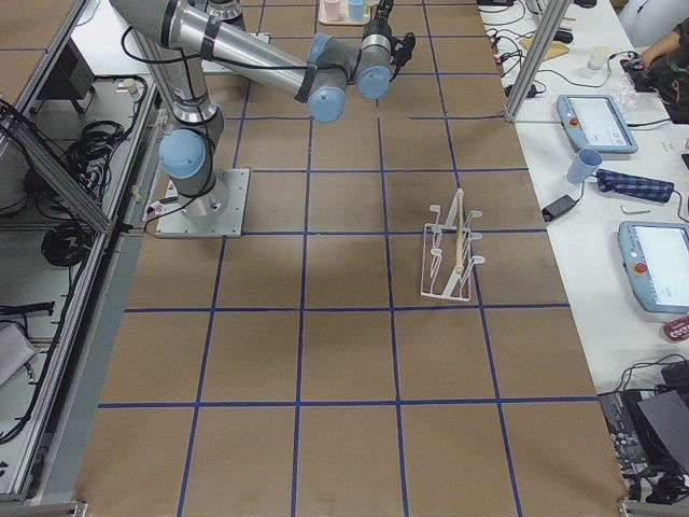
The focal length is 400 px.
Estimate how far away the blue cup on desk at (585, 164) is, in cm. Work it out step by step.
Endpoints: (577, 181), (593, 147)
Real size ≈ 12.3 cm
Size in pixels = √((593 − 577)² + (181 − 147)²) = 38 px
Distance = focal length × real size / size in pixels = 400 × 12.3 / 38 = 129.5 cm
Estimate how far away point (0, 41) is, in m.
1.590
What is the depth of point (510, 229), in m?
1.180
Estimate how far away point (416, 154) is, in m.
1.334
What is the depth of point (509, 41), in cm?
175.8
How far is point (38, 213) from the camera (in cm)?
201.8
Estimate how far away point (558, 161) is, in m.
1.409
